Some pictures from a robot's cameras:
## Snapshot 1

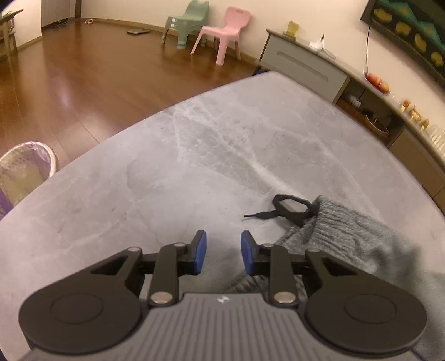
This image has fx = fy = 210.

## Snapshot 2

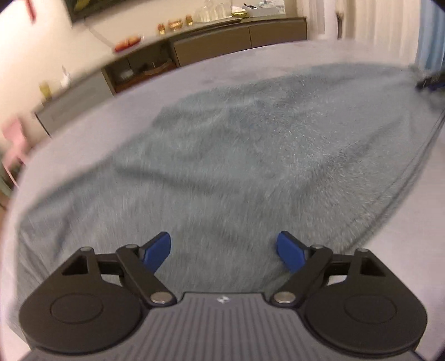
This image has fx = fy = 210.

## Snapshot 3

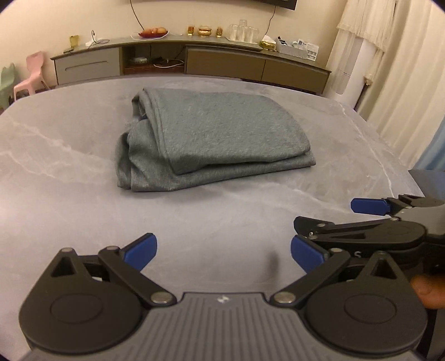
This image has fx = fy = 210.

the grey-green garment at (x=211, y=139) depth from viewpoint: 25 centimetres
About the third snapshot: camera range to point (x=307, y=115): 51 centimetres
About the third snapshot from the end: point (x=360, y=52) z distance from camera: 105 centimetres
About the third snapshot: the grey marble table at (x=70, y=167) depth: 26 centimetres
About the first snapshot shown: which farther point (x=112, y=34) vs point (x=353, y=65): Point (x=112, y=34)
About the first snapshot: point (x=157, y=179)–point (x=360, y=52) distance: 174 centimetres
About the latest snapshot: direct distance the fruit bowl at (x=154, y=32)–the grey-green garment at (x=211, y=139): 152 centimetres
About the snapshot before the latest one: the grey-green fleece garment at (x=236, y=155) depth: 23 centimetres
